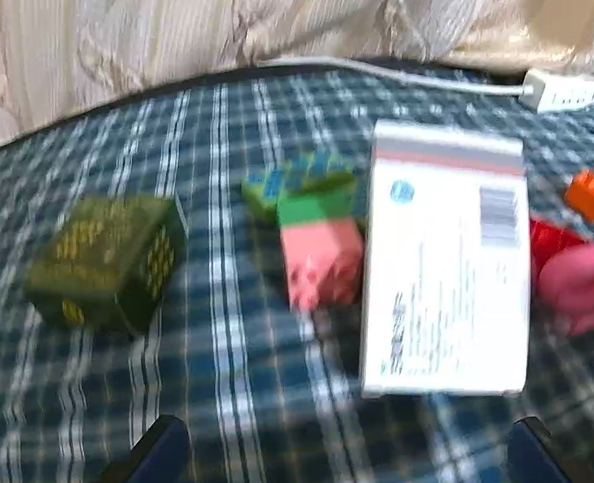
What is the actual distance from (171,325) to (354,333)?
0.08 meters

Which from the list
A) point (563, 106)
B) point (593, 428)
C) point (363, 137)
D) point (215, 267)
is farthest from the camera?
point (563, 106)

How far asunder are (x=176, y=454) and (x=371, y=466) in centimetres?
6.8

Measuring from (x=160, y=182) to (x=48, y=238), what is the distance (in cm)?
8.7

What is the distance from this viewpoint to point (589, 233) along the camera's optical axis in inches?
7.91

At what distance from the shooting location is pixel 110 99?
1.267ft

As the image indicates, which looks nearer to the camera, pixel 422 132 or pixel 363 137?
pixel 422 132

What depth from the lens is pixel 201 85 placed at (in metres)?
0.37

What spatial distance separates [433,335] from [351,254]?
0.153 feet

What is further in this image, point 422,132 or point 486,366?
point 422,132

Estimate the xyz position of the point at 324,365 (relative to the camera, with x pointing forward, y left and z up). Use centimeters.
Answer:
(14.5, -1.1, -4.9)

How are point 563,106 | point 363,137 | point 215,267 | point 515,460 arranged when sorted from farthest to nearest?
point 563,106 → point 363,137 → point 215,267 → point 515,460

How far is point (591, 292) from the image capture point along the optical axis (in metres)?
0.13

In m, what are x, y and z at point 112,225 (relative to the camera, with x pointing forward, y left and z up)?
(0.170, 0.090, 0.011)

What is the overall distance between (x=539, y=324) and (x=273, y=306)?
12.8 cm

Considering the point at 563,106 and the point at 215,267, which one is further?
the point at 563,106

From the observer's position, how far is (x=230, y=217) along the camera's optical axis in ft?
0.70

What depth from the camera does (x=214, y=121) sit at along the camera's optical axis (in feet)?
1.00

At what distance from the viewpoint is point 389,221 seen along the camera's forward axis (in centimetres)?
13.4

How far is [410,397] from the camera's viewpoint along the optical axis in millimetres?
133

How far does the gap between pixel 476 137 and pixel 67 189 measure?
27.8cm

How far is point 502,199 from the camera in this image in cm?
13.1

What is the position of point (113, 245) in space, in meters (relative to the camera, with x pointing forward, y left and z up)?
(0.159, 0.084, 0.001)
